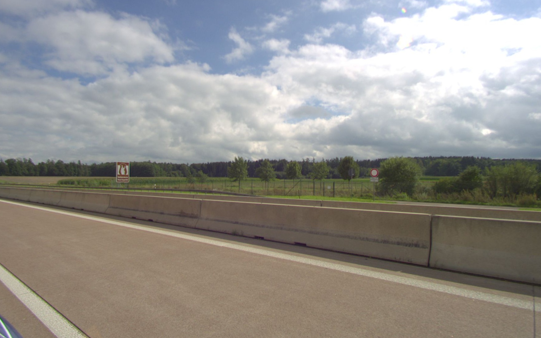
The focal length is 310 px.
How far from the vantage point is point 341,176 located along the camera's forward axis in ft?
230

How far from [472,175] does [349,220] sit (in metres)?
63.6

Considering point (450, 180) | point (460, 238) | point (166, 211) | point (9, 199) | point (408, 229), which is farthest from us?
point (450, 180)

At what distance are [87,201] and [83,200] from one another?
1.77 feet

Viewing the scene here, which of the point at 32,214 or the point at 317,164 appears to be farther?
the point at 317,164

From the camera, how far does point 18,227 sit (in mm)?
9381

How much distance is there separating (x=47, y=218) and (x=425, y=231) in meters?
12.8

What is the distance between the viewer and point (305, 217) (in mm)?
6774

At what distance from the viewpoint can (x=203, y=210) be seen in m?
8.85

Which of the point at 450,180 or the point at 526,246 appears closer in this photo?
the point at 526,246

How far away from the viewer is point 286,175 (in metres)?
72.9

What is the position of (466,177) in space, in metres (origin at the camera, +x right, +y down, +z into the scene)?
(35.80, 1.46, 59.54)

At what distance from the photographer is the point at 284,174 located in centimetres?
7210

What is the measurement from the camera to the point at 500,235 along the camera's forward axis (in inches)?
186

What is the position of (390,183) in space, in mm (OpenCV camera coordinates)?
(23430, 2709, 62961)

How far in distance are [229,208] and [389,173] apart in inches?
2294

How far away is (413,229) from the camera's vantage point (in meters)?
5.43

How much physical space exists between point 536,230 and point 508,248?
1.35 feet

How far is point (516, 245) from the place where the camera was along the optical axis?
4.61 meters

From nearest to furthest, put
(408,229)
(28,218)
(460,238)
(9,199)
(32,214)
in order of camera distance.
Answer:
(460,238) < (408,229) < (28,218) < (32,214) < (9,199)

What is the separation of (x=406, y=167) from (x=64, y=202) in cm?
5874

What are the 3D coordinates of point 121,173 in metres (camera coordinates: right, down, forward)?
(-27.22, 0.75, 55.74)

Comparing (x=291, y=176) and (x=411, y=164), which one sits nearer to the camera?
(x=411, y=164)
